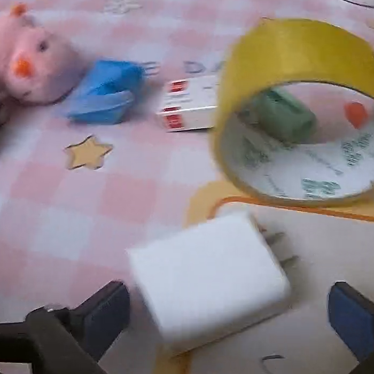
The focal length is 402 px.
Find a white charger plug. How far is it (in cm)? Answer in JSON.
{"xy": [208, 274], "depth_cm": 15.0}
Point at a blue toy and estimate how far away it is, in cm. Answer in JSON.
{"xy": [104, 92], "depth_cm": 21.4}
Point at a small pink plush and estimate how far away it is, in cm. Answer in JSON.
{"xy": [27, 57], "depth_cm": 20.4}
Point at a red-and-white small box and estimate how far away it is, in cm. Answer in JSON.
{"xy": [187, 102], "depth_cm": 21.7}
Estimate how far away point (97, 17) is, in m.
0.314
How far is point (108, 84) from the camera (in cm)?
21.5
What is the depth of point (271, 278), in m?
0.153
